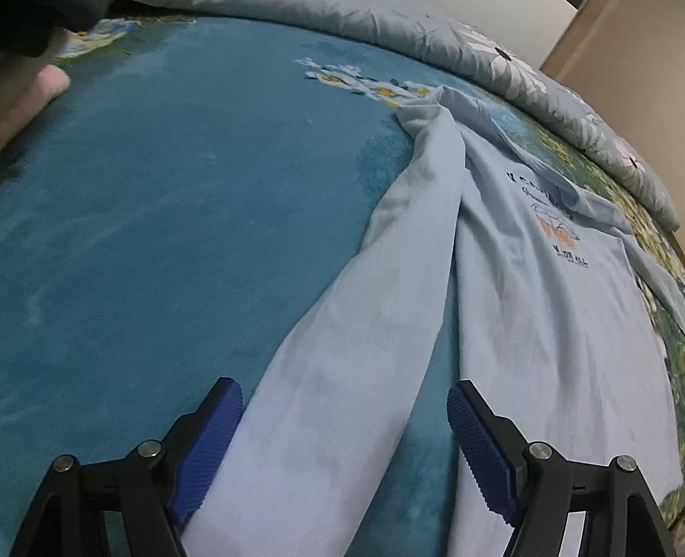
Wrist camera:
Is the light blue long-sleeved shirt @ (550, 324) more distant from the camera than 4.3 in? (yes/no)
Yes
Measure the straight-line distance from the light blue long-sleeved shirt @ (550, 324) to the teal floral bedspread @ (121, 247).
9.8 in
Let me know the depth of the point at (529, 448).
2.7 in
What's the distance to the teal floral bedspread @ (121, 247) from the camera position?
5.1 in
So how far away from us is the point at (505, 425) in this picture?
3.1 in
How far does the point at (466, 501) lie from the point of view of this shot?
4.1 in
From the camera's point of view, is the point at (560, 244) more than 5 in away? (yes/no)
Yes
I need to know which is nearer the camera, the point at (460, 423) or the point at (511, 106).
The point at (460, 423)
